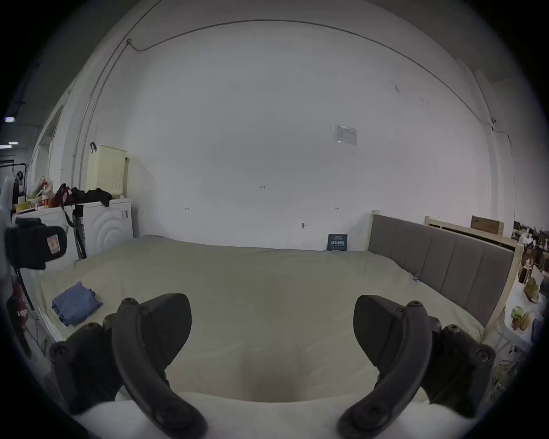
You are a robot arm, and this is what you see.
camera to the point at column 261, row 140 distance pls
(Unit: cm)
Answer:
Along the camera's viewing axis, the point at column 261, row 140 is 119.4 cm out.
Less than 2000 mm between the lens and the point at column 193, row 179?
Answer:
yes
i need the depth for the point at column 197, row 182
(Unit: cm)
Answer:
From the viewpoint of this photo, the point at column 197, row 182 is 123.1 cm away.
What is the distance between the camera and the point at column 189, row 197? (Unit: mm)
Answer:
Looking through the camera, the point at column 189, row 197 is about 1246 mm away.
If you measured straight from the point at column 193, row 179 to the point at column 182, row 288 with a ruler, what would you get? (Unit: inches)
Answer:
The real-world distance between the point at column 193, row 179 and the point at column 182, row 288 is approximately 37.7 in.
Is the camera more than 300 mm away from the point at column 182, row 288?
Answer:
yes
